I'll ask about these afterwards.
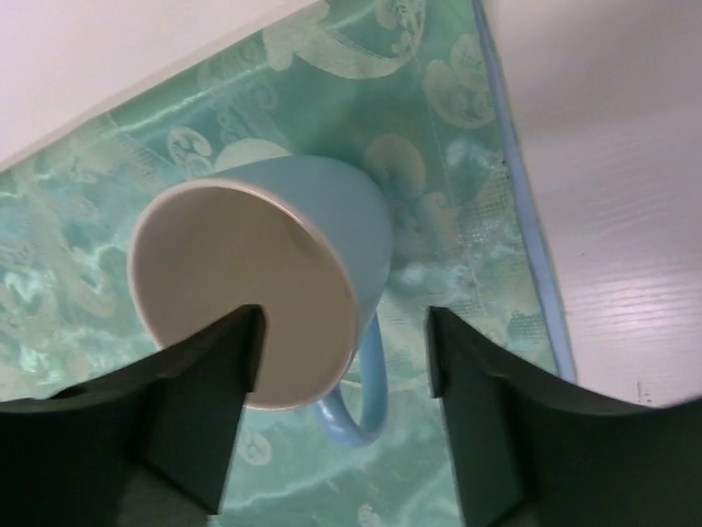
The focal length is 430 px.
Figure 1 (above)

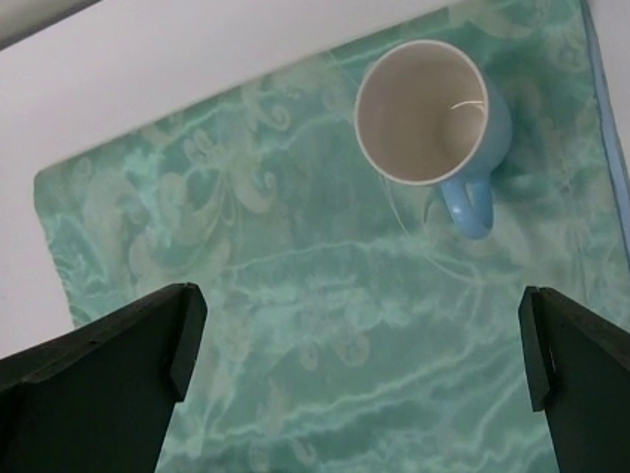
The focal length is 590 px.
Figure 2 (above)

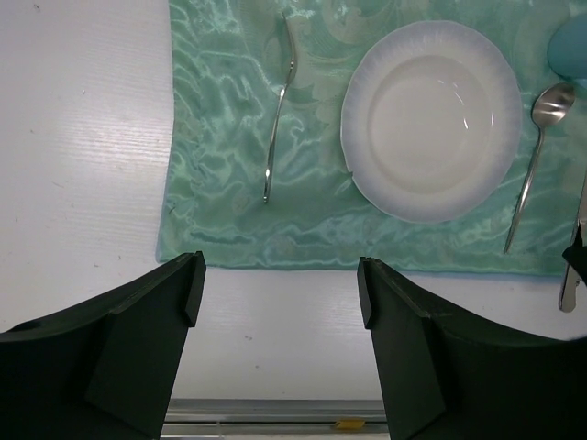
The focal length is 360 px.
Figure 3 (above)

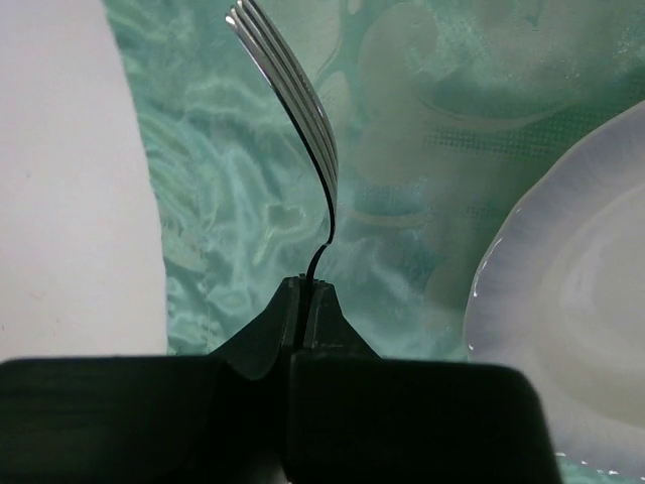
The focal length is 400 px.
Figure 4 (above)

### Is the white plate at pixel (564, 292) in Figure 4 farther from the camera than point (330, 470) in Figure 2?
No

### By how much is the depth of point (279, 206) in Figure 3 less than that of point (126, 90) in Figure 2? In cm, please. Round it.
20

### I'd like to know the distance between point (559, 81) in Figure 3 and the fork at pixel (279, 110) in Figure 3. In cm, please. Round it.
34

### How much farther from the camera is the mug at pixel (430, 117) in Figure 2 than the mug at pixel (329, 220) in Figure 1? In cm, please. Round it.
27

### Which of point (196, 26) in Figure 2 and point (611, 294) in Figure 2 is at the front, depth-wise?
point (611, 294) in Figure 2

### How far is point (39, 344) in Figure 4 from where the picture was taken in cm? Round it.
31

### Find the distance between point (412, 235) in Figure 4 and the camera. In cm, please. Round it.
20

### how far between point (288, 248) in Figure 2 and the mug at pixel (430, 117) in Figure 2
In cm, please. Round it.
17

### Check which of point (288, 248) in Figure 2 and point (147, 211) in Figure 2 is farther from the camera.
point (147, 211) in Figure 2

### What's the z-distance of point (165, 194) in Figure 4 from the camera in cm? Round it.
22

